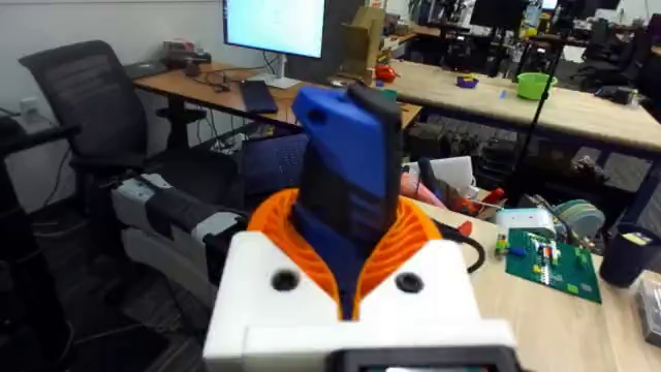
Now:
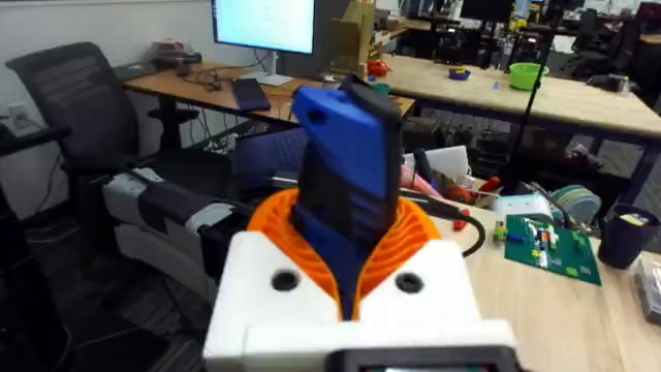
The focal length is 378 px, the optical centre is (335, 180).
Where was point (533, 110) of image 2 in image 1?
[540, 120]
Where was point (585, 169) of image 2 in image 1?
[591, 182]
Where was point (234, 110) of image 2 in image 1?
[242, 111]
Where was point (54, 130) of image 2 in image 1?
[63, 130]
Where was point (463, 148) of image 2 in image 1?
[468, 158]
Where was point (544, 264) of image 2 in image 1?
[545, 279]
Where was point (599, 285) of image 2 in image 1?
[599, 304]
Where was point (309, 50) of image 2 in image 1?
[317, 54]
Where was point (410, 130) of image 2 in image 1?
[416, 136]
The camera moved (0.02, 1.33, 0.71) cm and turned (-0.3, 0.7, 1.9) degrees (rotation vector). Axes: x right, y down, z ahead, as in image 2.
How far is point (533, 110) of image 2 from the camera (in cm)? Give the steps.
Match in image 1: (540, 120)
Lens distortion: small
Corrected for the turn = (540, 120) rotated by (0.3, -0.7, -1.9) degrees = (532, 112)
Disparity in y = 112 − 110 = 2 px, too small to triangulate
Depth by eye ≈ 194.9 cm
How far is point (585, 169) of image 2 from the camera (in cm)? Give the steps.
Match in image 1: (591, 182)
Lens distortion: small
Corrected for the turn = (591, 182) rotated by (0.3, -0.7, -1.9) degrees = (584, 172)
Disparity in y = 172 − 169 = 3 px, too small to triangulate
Depth by eye ≈ 194.0 cm
